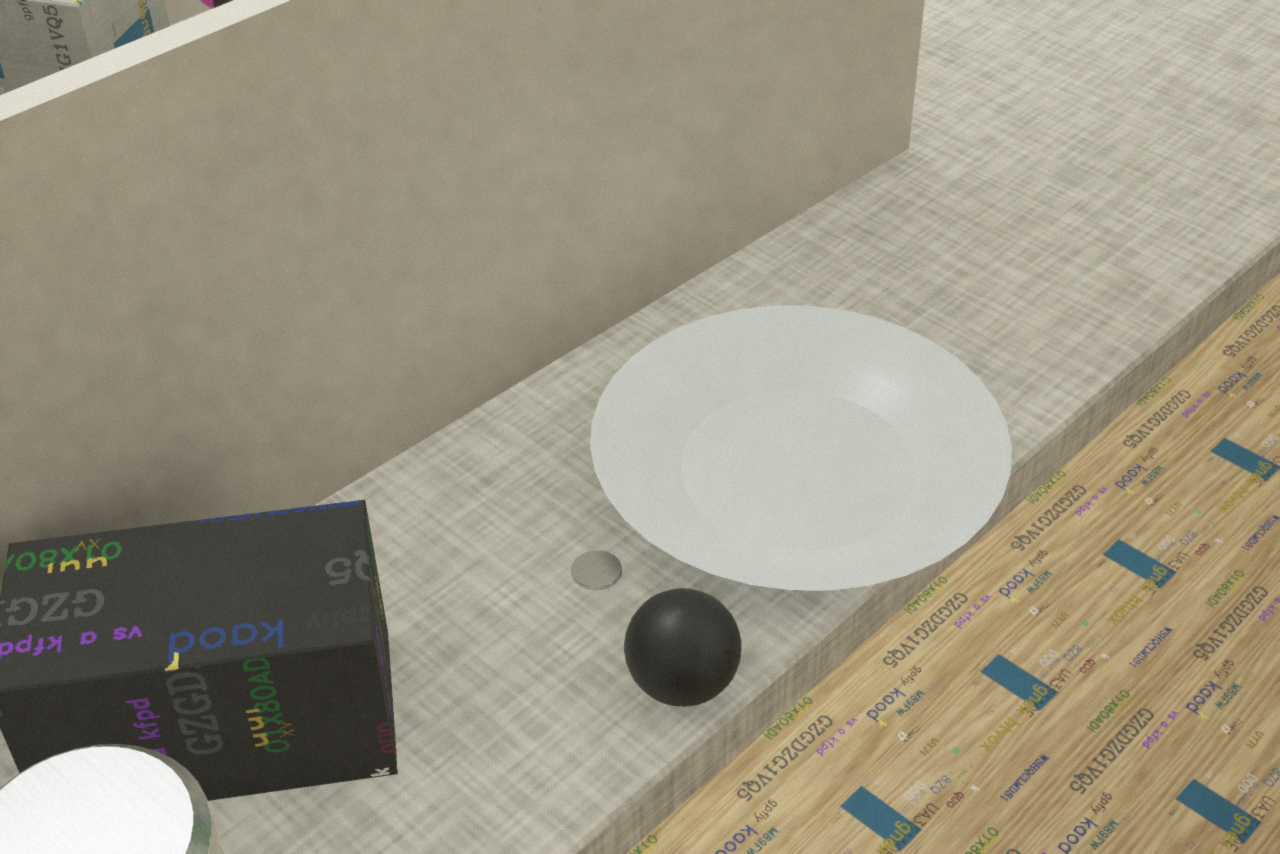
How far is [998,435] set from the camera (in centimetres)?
70.0

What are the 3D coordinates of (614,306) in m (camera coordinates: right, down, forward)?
(-0.012, -0.056, 0.784)

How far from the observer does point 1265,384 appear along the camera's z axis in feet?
6.592

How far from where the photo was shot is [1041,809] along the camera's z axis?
1.572 m

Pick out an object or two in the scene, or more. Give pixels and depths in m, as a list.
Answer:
- plate [801, 448]: 0.721 m
- ball [682, 647]: 0.597 m

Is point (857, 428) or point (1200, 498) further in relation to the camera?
point (1200, 498)

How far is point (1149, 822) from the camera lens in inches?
61.43

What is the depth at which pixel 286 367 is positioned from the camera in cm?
65.5

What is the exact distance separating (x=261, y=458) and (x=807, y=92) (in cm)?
31.7

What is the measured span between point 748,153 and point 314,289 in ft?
0.802

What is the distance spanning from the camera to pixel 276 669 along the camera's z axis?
55.6cm

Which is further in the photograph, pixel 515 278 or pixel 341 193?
pixel 515 278

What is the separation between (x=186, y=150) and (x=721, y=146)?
28.5 cm

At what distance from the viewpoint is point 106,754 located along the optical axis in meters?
0.462

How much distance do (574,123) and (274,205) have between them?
146mm

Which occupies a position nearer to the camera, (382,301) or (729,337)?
(382,301)

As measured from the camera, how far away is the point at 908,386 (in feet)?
2.420

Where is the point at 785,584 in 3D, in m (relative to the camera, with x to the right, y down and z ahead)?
(0.055, 0.059, 0.640)
